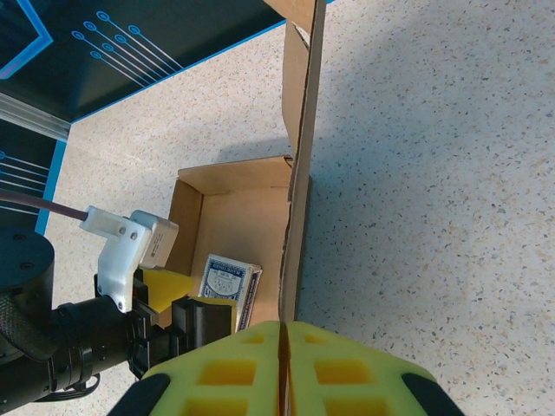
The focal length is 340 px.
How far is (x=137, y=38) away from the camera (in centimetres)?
52.6

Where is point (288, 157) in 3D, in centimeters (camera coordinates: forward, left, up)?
(32.6, -0.9, 5.2)

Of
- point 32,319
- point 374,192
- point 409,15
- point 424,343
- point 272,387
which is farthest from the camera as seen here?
point 409,15

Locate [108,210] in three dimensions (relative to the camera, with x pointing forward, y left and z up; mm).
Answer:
(584, 294, 2)

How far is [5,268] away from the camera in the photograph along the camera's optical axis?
0.18m

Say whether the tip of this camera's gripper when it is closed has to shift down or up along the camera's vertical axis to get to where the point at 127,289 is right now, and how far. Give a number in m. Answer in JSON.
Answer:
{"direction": "down", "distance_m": 0.026}

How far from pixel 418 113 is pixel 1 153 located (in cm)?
84.4

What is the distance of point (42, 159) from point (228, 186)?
0.64 metres

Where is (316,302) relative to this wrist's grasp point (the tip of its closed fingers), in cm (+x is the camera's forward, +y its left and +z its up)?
(23.2, -3.5, -5.3)

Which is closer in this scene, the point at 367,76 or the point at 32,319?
the point at 32,319

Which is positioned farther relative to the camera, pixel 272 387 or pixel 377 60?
pixel 377 60

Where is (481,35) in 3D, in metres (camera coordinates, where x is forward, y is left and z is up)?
(0.298, -0.180, 0.156)

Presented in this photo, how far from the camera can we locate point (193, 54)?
55.1 cm

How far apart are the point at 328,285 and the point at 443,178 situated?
0.14 meters

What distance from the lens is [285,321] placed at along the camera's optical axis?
3.44 inches

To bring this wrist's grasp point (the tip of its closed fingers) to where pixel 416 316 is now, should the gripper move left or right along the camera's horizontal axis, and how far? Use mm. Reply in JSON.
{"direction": "right", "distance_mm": 110}

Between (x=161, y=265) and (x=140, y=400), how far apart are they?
0.23m

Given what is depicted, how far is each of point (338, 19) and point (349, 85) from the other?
0.10m

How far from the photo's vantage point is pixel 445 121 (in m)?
0.30

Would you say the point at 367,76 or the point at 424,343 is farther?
the point at 367,76

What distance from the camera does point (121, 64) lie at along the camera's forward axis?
589 millimetres

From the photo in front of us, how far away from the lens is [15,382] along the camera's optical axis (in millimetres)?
206

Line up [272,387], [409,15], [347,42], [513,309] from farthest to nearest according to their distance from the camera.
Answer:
[347,42] → [409,15] → [513,309] → [272,387]

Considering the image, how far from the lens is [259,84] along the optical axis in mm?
446

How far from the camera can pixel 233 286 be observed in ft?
1.18

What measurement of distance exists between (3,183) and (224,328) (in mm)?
725

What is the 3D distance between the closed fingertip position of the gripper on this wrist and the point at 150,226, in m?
0.20
